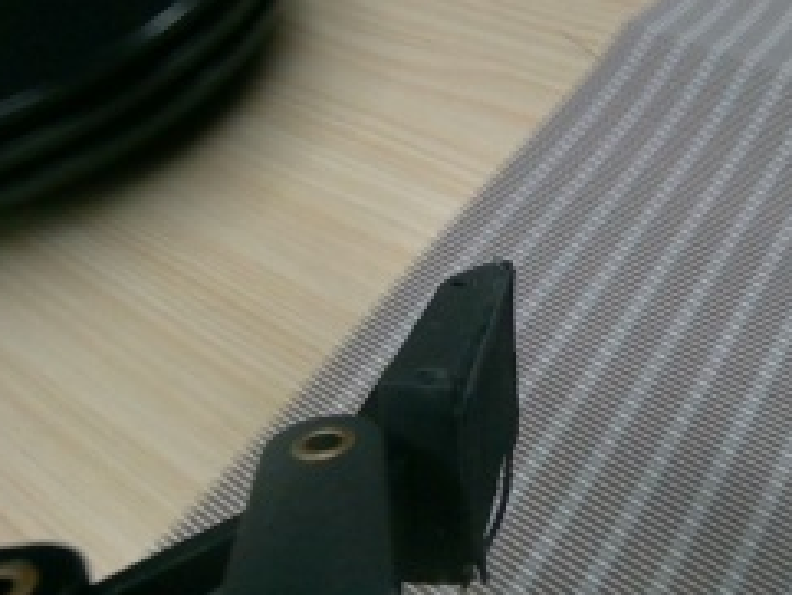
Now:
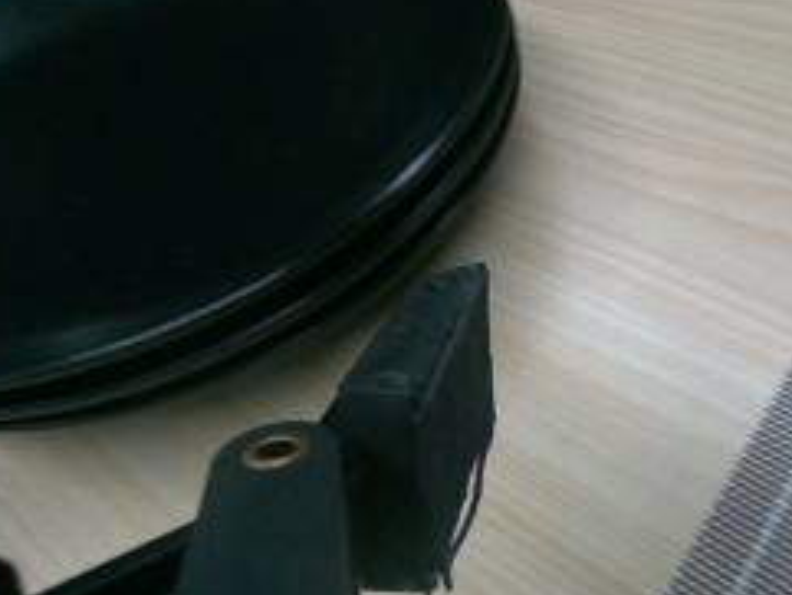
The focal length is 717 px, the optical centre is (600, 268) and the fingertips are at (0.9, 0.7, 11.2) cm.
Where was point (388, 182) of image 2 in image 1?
[140, 24]
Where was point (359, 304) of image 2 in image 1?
[121, 141]
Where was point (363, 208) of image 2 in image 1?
[114, 44]
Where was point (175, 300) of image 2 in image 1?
out of view
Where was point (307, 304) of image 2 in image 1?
[62, 135]
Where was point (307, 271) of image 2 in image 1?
[60, 101]
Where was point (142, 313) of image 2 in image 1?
out of view
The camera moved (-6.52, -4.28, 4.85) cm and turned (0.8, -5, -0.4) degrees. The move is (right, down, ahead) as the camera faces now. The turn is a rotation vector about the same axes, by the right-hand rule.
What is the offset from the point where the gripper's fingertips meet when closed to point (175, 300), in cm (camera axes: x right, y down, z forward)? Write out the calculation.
Same point in image 1: out of view, so can't triangulate
Estimated depth: about 14.7 cm
Right of the camera = (x - centre x) * depth / focal length = (175 - 600) * 14.7 / 717 = -8.7 cm
Down from the camera = (y - centre y) * depth / focal length = (300 - 268) * 14.7 / 717 = 0.7 cm
From the fingertips = (right, down, depth) - fingertips = (-8.7, 0.7, 14.7) - (0.9, 0.7, 11.2) = (-9.6, 0.0, 3.5) cm
If I closed now, would that point be between the fingertips? no
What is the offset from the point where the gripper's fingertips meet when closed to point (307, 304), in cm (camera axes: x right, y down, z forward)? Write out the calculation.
Same point in image 1: (62, 135)
Lens distortion: small
Without the rotation = (62, 135) rotated by (-0.8, 5, 0.4) degrees = (156, 149)
Disparity in y = 149 - 304 = -155 px
Pixels from centre = 149 - 268 = -119 px
Depth = (focal length * move down - pixels from centre * move ahead) / disparity = (717 * (-4.28) - (-119) * 4.85) / (-155) = (-3068.76 - (-577.15)) / (-155) = -2491.61 / (-155) = 16.1 cm
Right of the camera = (x - centre x) * depth / focal length = (307 - 600) * 16.1 / 717 = -6.6 cm
Down from the camera = (y - centre y) * depth / focal length = (304 - 268) * 16.1 / 717 = 0.8 cm
From the fingertips = (right, down, depth) - fingertips = (-6.6, 0.8, 16.1) - (0.9, 0.7, 11.2) = (-7.5, 0.1, 4.9) cm
If I closed now, would that point be between the fingertips? no
